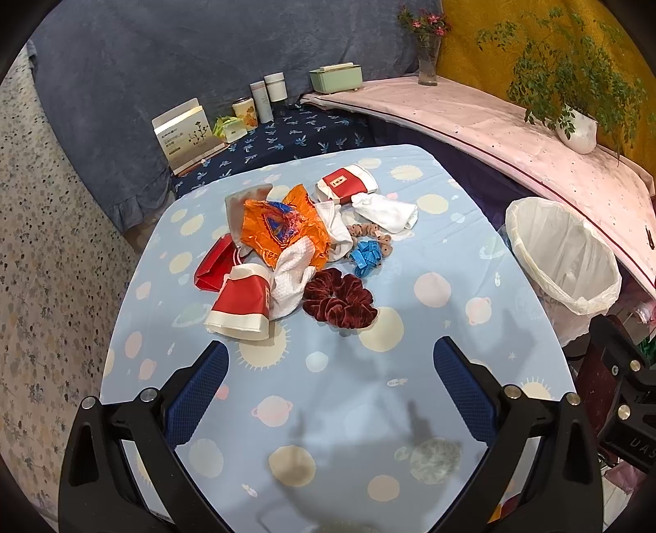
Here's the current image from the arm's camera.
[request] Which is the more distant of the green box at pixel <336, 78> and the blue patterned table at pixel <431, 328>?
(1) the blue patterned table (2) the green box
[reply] 2
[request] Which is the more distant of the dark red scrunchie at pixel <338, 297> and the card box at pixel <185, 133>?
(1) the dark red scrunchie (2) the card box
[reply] 2
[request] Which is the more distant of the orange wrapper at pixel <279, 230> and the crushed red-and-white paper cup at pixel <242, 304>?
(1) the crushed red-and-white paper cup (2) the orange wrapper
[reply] 2
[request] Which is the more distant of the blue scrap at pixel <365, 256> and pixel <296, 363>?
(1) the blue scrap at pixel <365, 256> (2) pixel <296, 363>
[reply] 1
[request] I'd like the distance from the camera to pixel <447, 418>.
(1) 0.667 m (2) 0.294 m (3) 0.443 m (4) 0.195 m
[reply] 4
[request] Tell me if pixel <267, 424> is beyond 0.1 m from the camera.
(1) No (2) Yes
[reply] 2
